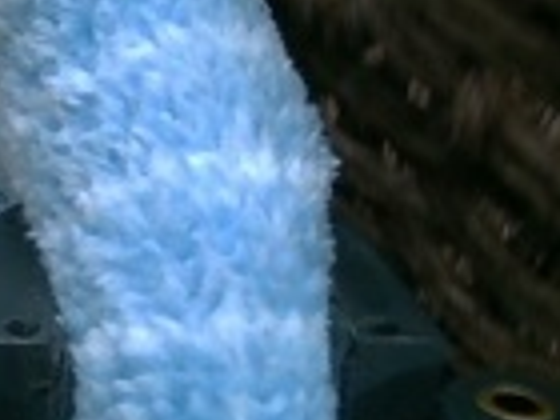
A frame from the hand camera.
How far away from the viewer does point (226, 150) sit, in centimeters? 7.6 cm.
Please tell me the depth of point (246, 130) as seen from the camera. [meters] 0.078 m.
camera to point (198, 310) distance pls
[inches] 2.8 in.
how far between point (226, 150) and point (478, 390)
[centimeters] 2.9 cm.
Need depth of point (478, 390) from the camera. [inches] 3.1 in.
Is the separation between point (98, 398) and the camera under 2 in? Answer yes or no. No.
